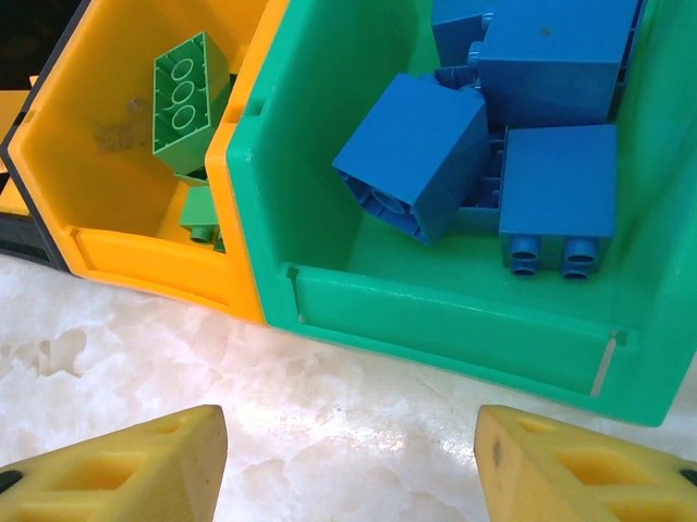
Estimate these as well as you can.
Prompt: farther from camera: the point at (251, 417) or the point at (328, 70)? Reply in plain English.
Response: In terms of distance to the camera, between the point at (251, 417) and the point at (328, 70) the larger belongs to the point at (251, 417).

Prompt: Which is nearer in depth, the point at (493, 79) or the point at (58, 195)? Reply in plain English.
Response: Between the point at (493, 79) and the point at (58, 195), the one that comes first in depth is the point at (493, 79).

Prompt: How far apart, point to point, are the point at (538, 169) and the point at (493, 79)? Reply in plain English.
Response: Between the point at (538, 169) and the point at (493, 79), the distance is 3.1 cm.

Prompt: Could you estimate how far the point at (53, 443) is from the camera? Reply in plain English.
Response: The picture puts the point at (53, 443) at a depth of 22.1 cm.

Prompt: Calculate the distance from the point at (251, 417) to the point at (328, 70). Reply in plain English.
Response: Taking depth into account, the point at (251, 417) and the point at (328, 70) are 14.1 cm apart.

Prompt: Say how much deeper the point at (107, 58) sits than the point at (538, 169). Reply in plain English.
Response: Along the optical axis, the point at (107, 58) is offset behind the point at (538, 169) by 6.5 cm.

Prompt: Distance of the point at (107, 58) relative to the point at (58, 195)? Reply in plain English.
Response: Going straight from the point at (58, 195) to the point at (107, 58) covers 6.9 cm.

